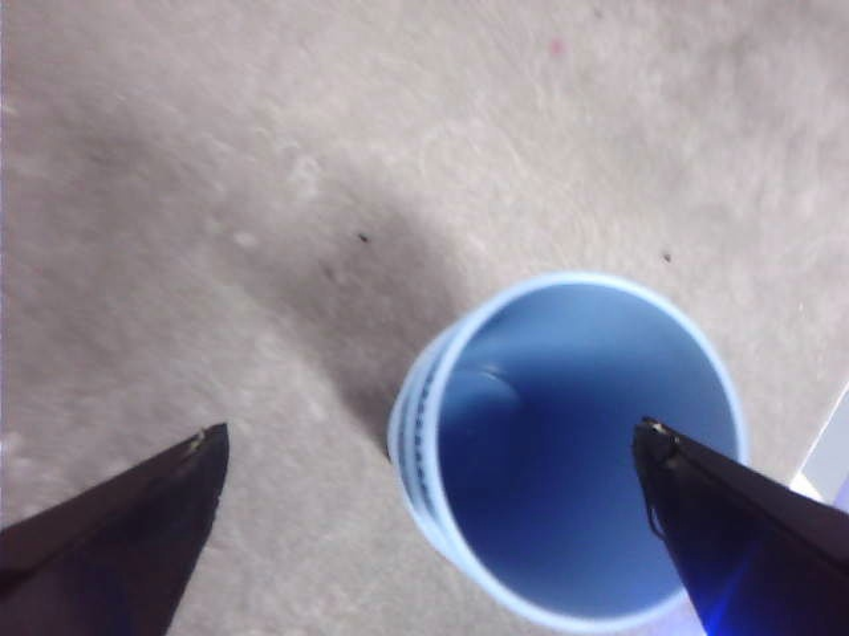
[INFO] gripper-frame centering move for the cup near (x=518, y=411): Right: 4 centimeters and down: 7 centimeters
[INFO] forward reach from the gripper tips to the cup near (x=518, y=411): 13 centimeters
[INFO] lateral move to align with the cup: Right: 4 centimeters
